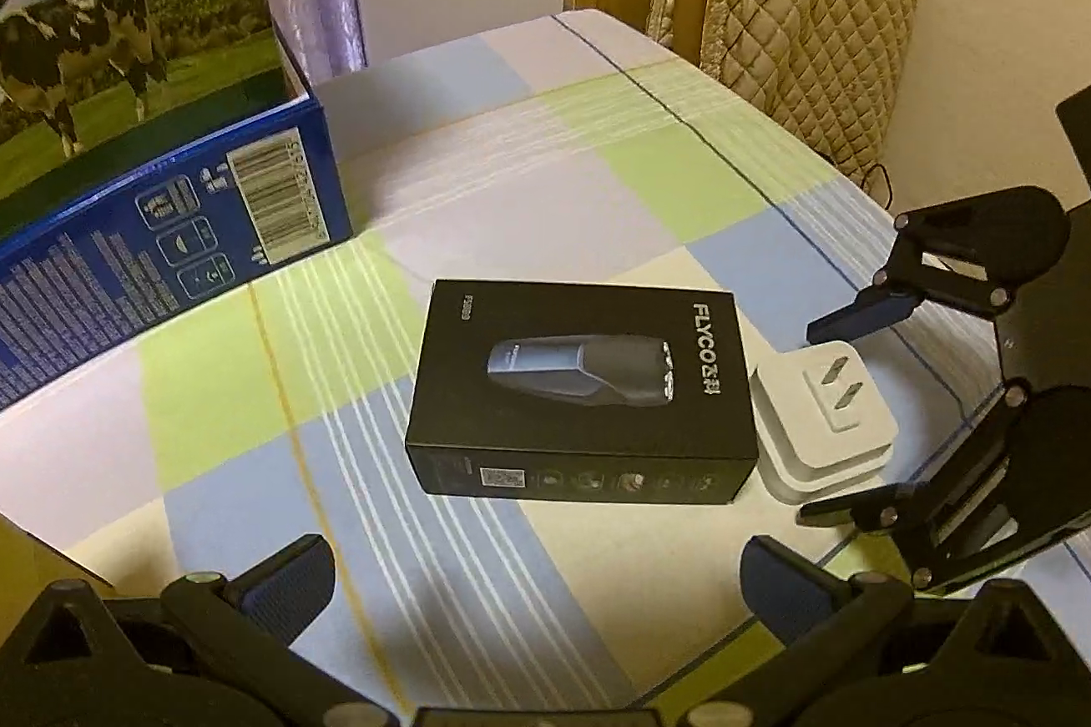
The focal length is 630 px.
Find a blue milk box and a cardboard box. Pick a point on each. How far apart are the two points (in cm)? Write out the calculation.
Blue milk box: at (108, 133), depth ≈ 20.2 cm
Cardboard box: at (548, 390), depth ≈ 22.1 cm
Difference across the image ≈ 21.6 cm
Depth difference = 22.1 − 20.2 = 1.9 cm
Straight-line distance = √(difference across the image² + depth difference²) = √(21.6² + 1.9²) = 21.7 cm
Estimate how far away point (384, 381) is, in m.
0.275
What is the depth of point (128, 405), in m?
0.263
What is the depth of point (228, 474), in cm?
24.7
